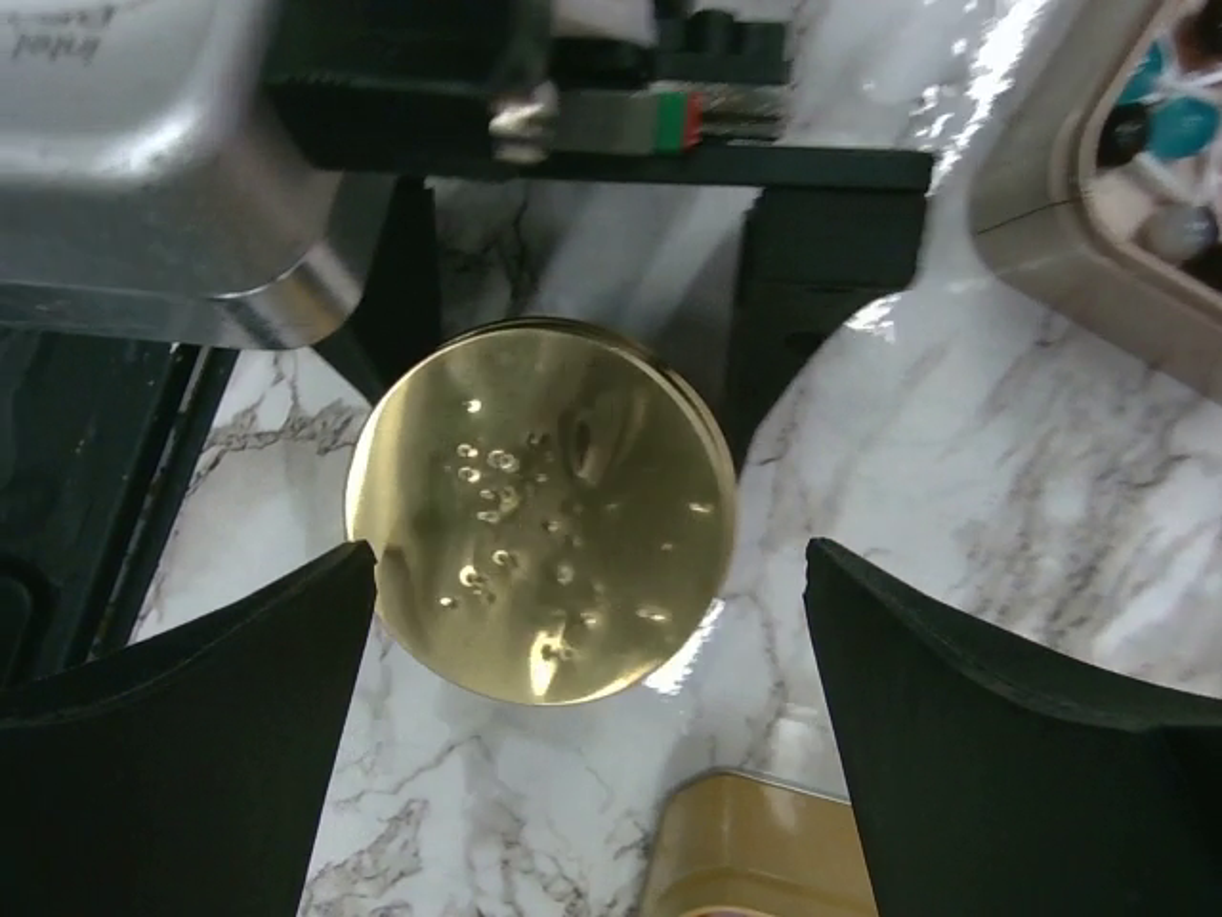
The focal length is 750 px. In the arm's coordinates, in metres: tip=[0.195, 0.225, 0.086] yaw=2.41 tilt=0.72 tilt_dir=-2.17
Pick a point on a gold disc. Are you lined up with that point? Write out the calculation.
Gold disc: at (541, 501)
Where the gripper would land if lowered vertically: (590, 553)
Gap right in the picture ≈ -0.010 m
Gap up in the picture ≈ 0.011 m
Picture right, in the arm's axes = (cos(yaw), sin(yaw)) = (cos(2.41), sin(2.41)) = (-0.744, 0.668)
Picture up, in the arm's axes = (-sin(yaw), cos(yaw)) = (-0.668, -0.744)
Move = gap right × picture right + gap up × picture up = -0.010 × (-0.744, 0.668) + 0.011 × (-0.668, -0.744) = (0.000, -0.015) m
Goal = tip + move = (0.195, 0.225) + (0.000, -0.015) = (0.195, 0.210) m
Length of the move = √(0.000² + (-0.015)²) = 0.015 m
Lined up (within 0.02 m)? 0.015 < 0.02, so yes
